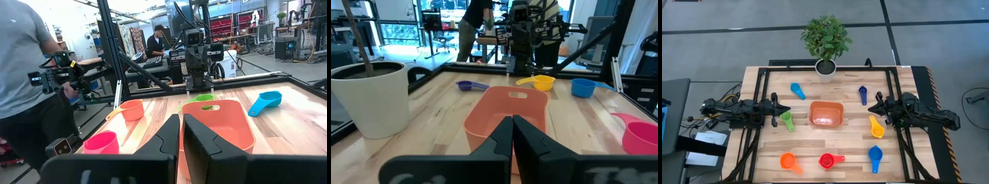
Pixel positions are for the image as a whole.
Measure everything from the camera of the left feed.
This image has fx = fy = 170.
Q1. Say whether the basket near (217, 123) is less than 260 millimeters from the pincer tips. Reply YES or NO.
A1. NO

